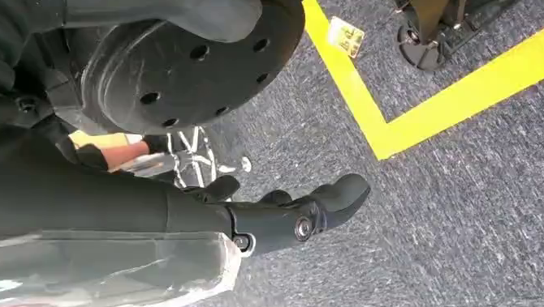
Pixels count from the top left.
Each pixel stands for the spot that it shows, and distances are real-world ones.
How much is the distance from pixel (x=164, y=61) to pixel (x=426, y=128)?

Approx. 60.8 cm.

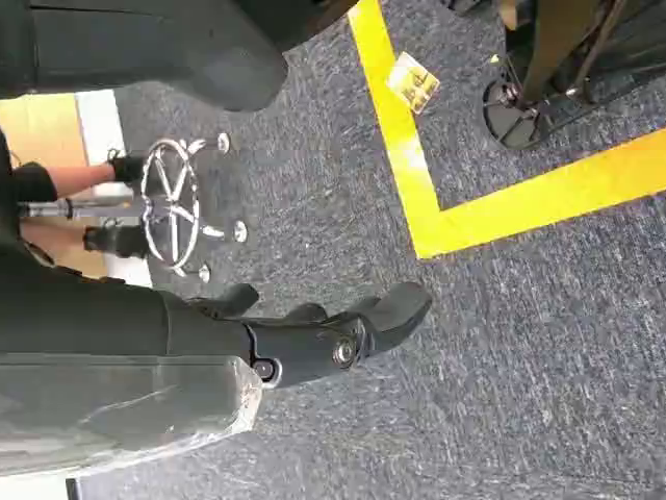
How much is the distance from pixel (x=453, y=79) to pixel (x=403, y=61)?

Approx. 9.4 cm.

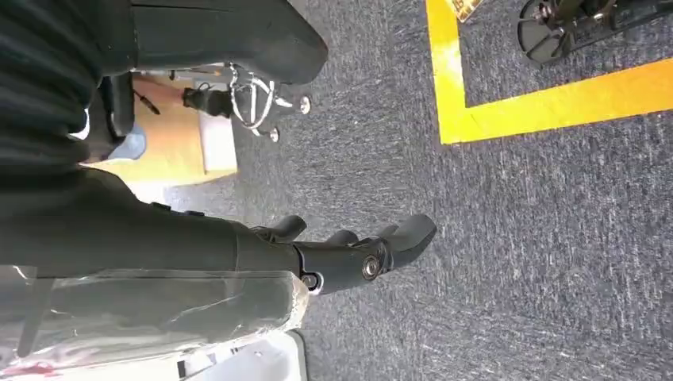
How much is the distance from pixel (x=279, y=118) to pixel (x=337, y=98)?

Approx. 28.2 cm.

